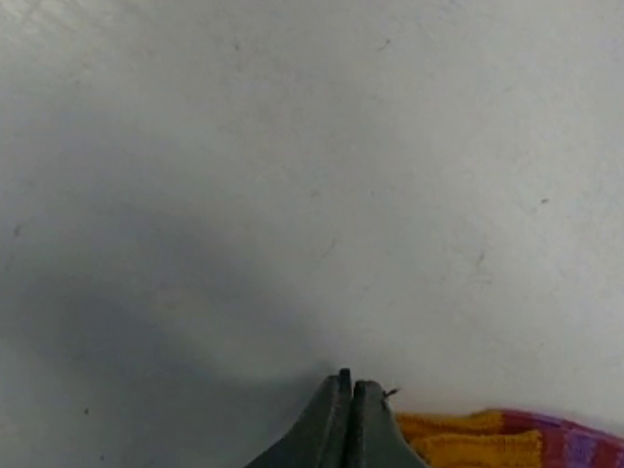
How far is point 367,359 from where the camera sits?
0.511 ft

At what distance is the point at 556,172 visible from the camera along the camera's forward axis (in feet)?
0.545

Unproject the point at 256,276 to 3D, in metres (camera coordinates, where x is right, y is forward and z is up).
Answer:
(-0.011, 0.143, -0.008)

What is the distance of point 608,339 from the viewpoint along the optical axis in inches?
7.20

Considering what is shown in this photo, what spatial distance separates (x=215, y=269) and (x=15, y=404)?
0.042 metres

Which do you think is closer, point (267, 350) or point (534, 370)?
point (267, 350)

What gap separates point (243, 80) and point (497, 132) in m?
0.057

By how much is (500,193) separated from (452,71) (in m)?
0.029

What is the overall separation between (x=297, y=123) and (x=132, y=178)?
3.2 cm

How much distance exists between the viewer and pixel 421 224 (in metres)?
0.155

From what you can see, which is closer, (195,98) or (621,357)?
(195,98)

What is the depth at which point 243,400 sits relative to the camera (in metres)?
0.146

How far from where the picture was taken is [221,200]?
0.137 meters

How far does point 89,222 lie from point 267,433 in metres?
0.056

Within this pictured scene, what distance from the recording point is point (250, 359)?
145 millimetres

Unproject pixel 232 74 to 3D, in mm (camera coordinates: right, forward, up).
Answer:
(-14, 134, 28)

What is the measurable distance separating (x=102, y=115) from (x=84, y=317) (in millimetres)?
35

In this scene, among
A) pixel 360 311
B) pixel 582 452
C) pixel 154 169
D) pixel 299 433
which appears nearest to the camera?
pixel 299 433

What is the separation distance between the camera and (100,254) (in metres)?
0.131

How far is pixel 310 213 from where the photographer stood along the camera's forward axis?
145 millimetres

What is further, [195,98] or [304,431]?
[195,98]

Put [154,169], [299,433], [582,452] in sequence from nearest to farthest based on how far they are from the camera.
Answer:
[299,433] < [154,169] < [582,452]

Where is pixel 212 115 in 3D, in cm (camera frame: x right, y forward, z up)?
(-1.7, 13.4, 2.1)
